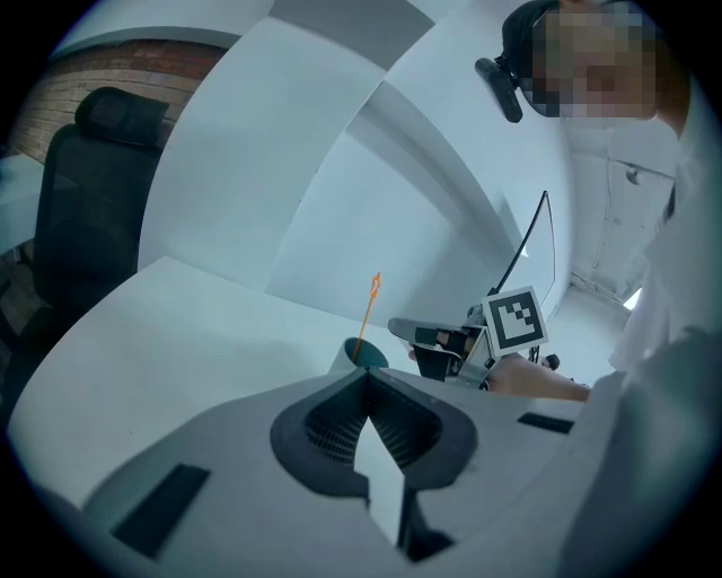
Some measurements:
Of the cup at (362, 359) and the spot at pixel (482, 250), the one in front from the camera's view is the cup at (362, 359).
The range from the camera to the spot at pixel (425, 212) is 69.5 cm.
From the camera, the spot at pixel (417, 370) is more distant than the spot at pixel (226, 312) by 20.8 cm.
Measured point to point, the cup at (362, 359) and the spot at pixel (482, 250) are 106.7 cm apart.
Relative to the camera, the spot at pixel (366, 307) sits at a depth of 81.4 cm.
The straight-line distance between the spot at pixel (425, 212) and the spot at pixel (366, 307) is 51.7 cm.
